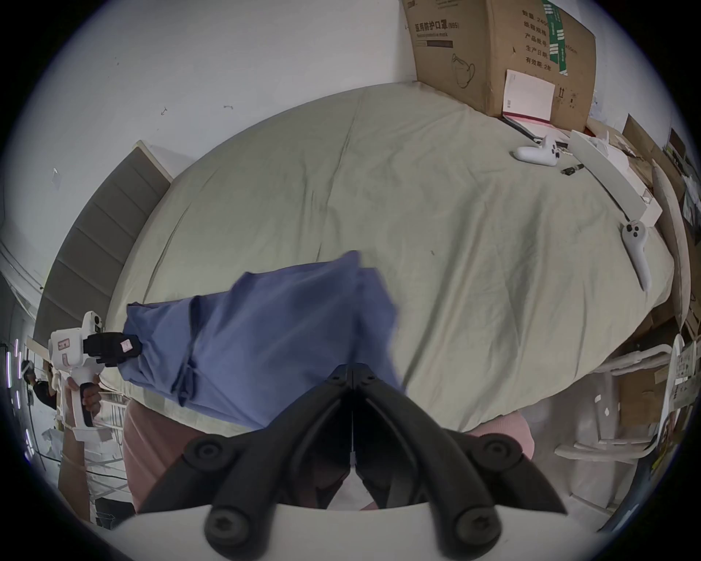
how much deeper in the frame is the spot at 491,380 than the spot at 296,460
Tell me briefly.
10.0 cm more distance.
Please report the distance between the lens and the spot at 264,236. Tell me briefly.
I'd say 29.5 cm.
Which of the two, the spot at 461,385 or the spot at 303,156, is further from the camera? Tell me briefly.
It would be the spot at 303,156.
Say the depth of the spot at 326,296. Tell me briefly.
21.7 cm from the camera.
